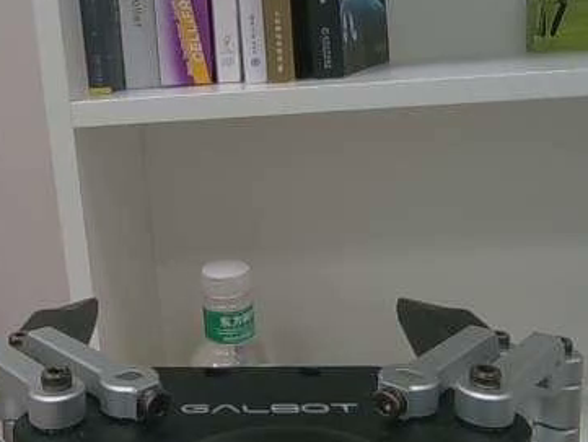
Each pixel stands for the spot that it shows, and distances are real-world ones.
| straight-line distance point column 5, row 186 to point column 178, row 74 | 321 millimetres |
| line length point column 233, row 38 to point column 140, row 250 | 257 millimetres |
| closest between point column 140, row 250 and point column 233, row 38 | Point column 233, row 38 |
